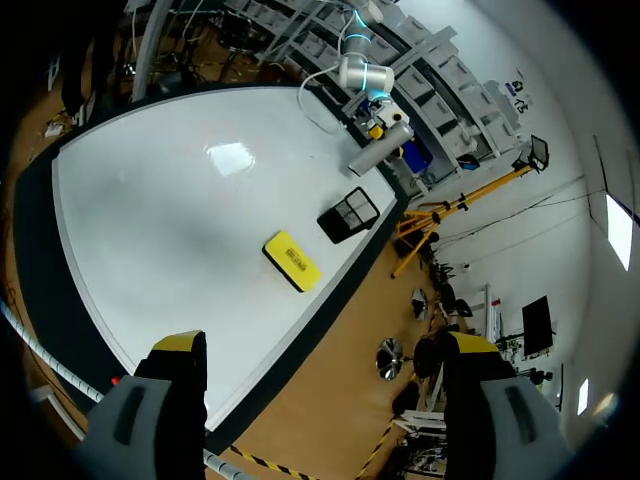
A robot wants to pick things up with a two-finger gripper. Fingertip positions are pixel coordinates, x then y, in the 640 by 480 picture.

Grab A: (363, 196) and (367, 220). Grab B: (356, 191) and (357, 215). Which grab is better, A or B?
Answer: B

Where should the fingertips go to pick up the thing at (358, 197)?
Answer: [[329, 204], [354, 236]]

